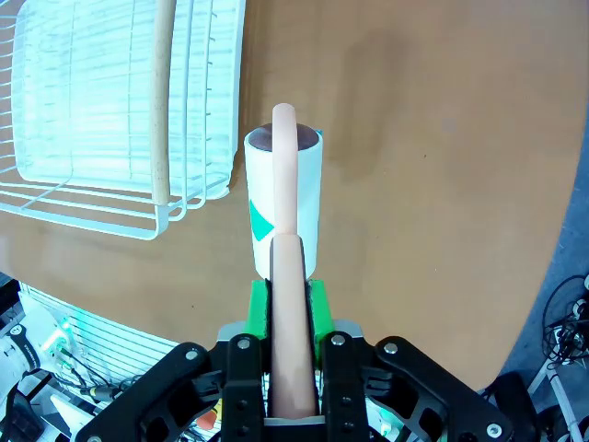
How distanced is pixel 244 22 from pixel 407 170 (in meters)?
0.23

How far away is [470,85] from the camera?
282 mm

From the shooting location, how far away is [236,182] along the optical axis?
14.39 inches

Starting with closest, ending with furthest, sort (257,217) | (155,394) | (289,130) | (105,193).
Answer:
(155,394), (289,130), (257,217), (105,193)

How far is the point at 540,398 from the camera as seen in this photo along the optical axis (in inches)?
52.67

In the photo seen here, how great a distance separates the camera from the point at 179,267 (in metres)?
0.42

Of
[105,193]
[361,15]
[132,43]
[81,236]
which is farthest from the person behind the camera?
[81,236]

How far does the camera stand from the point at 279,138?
0.15m

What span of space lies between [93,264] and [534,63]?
0.65 m

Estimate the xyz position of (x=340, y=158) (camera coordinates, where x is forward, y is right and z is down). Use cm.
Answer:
(33.5, 4.7, -7.0)

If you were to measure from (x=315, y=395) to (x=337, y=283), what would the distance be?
0.29 m

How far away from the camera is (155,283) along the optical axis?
44.1 centimetres

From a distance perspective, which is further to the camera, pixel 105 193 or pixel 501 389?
pixel 501 389

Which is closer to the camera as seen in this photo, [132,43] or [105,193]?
[132,43]

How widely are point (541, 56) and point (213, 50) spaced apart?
35.7cm

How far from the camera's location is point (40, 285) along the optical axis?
1.701 feet

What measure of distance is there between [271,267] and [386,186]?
0.22 m

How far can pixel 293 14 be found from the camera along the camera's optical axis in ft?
0.95

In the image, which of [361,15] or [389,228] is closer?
[361,15]

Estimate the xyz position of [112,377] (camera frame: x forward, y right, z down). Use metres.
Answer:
(0.679, -0.453, 0.373)

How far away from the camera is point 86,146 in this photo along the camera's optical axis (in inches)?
15.33

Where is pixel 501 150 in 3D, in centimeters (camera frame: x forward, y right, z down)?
(29.7, 21.6, -8.0)

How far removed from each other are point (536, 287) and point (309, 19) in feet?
1.34
